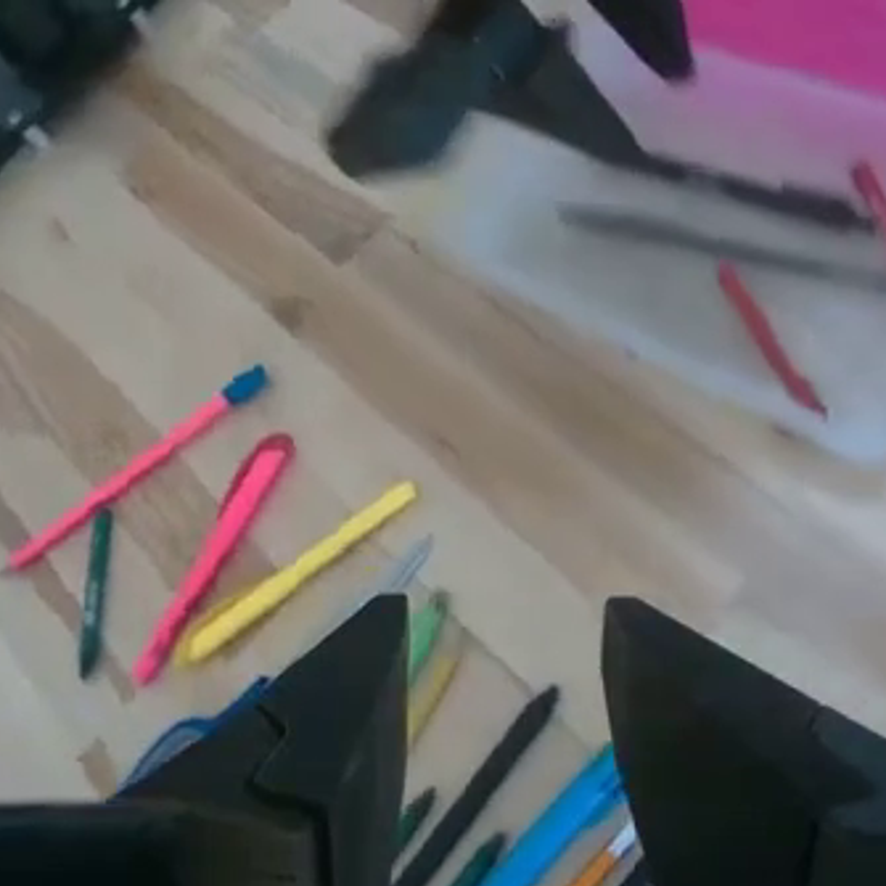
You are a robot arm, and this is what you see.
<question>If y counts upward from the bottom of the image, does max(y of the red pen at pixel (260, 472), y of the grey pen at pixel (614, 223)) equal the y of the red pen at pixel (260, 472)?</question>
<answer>No.</answer>
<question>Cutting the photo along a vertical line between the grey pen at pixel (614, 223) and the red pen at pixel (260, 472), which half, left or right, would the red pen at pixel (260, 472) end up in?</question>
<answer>Left.</answer>
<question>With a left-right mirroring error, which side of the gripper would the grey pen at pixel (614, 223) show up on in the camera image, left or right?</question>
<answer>Left.</answer>
